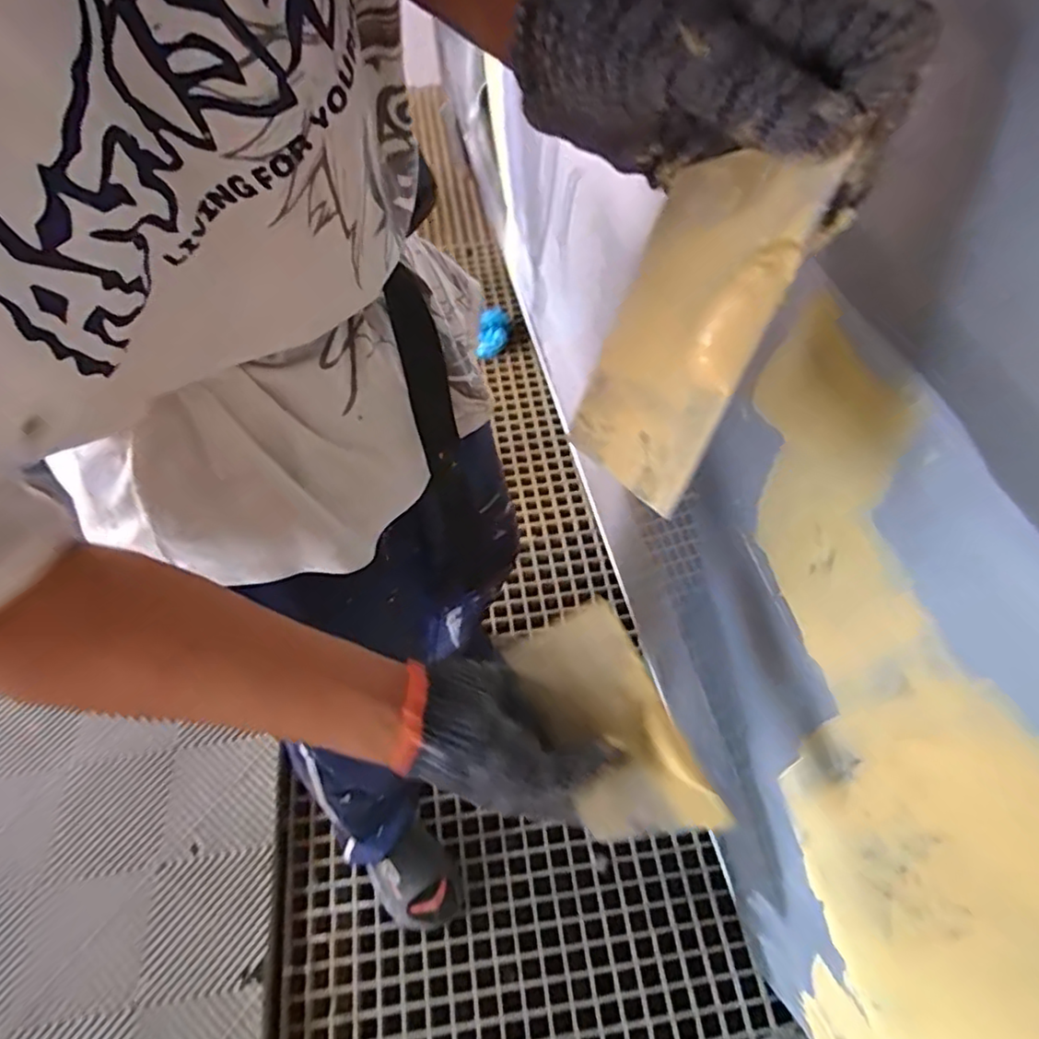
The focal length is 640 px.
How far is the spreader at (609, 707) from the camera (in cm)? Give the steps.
Edge pixels: (585, 604), (716, 831)
Physical span: about 15.7 cm
Apparent span = sqrt((716 - 585)^2 + (831 - 604)^2) = 262 px
Depth = focal length * physical span / apparent span = 640 * 15.7 / 262 = 38.4 cm
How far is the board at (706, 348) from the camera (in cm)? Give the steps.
Edge pixels: (807, 157), (650, 510)
Physical span: about 15.2 cm
Apparent span = sqrt((807 - 650)^2 + (510 - 157)^2) = 386 px
Depth = focal length * physical span / apparent span = 640 * 15.2 / 386 = 25.2 cm
